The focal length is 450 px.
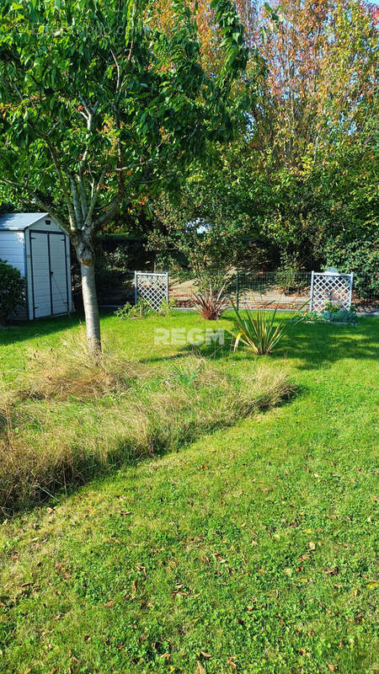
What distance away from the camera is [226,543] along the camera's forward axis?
2.73 metres

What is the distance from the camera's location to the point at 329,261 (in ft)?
42.2

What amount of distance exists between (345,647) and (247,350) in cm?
521

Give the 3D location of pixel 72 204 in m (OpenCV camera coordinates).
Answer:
(-1.64, -1.85, 6.21)

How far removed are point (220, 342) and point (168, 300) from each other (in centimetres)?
427

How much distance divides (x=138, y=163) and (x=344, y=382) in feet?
12.7

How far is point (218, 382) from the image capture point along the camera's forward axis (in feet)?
17.1

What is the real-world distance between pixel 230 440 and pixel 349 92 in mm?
12609

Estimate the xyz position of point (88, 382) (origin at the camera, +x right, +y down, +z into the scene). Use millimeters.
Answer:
(-1158, 528, 5129)

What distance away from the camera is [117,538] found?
2799 mm

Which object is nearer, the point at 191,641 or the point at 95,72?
the point at 191,641

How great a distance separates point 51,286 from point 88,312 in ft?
18.7

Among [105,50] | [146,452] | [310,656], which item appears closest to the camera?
[310,656]

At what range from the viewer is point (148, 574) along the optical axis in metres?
2.49

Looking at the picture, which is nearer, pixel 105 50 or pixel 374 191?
pixel 105 50

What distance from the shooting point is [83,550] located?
8.80 feet

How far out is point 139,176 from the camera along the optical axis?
5.96 m

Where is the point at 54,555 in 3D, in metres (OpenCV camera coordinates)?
(-0.80, 1.30, 2.65)

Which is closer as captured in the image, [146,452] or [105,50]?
[146,452]

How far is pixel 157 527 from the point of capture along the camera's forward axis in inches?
114

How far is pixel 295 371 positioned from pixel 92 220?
354 cm

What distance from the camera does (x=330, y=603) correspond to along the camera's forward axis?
227 centimetres

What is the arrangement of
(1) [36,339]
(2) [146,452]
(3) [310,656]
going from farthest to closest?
(1) [36,339], (2) [146,452], (3) [310,656]
